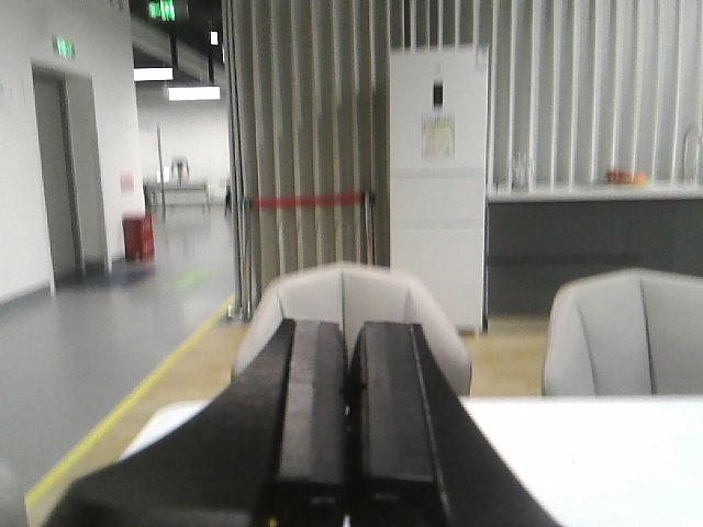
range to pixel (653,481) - 688 millimetres
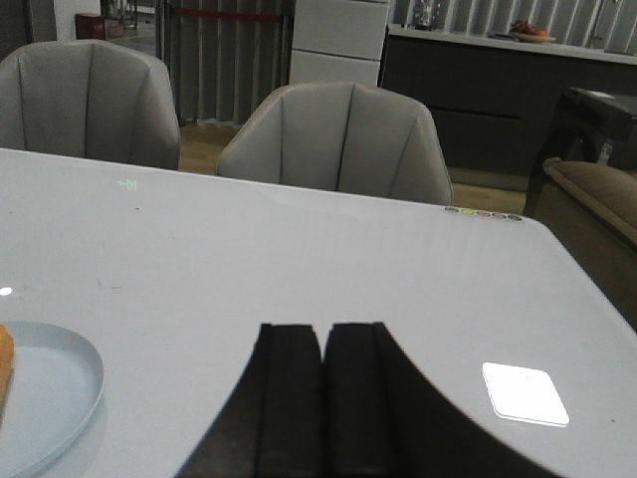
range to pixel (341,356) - 100 millimetres
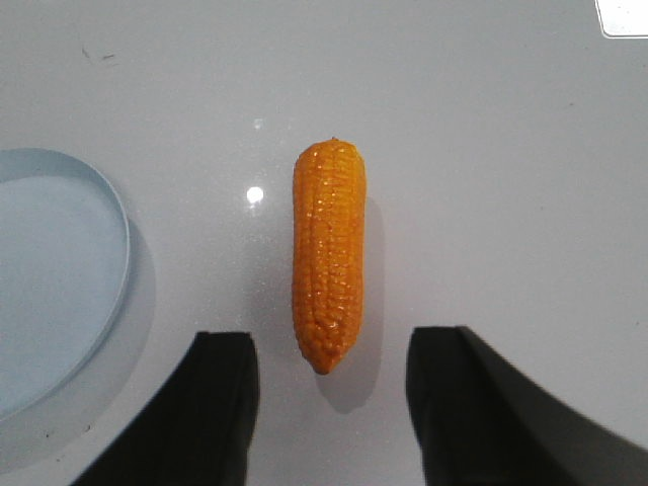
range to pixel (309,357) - 261 millimetres
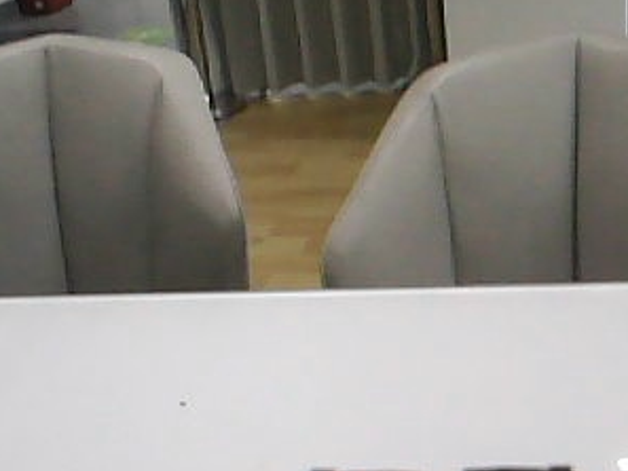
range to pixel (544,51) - 1033 millimetres
